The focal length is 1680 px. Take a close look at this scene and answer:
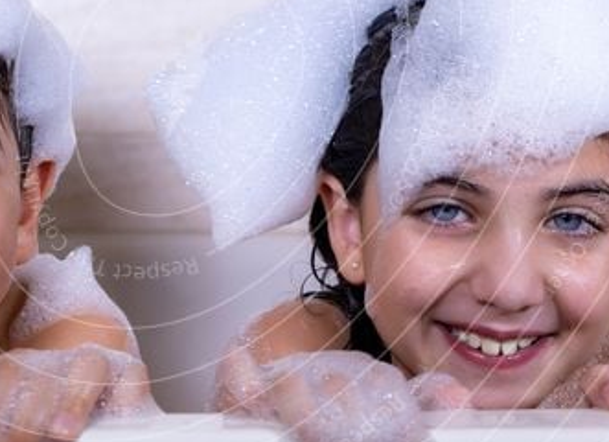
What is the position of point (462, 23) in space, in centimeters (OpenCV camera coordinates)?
(8, -10, 87)

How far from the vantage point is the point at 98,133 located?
1.00 meters

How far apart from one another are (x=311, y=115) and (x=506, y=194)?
0.12 meters

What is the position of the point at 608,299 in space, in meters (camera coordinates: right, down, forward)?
(0.16, 0.04, 0.89)

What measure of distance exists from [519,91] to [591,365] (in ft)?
0.51

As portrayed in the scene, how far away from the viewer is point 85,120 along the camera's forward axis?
1.00 metres

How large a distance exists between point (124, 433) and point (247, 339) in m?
0.26

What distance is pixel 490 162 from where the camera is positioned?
85 cm

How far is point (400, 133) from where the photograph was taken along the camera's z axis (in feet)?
2.87

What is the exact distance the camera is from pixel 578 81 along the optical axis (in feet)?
2.84

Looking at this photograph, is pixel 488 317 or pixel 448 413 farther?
pixel 488 317

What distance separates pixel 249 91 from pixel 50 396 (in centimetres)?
28

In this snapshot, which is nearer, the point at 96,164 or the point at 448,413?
the point at 448,413

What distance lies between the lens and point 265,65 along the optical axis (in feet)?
3.11

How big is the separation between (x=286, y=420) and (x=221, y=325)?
0.31 meters

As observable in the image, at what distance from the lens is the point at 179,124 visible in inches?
38.4

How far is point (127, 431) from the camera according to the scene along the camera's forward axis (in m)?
0.68

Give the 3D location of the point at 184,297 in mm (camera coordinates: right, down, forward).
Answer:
(-76, 48, 1066)

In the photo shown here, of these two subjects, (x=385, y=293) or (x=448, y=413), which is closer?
(x=448, y=413)

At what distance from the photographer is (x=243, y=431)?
27.4 inches

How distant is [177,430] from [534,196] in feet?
0.81
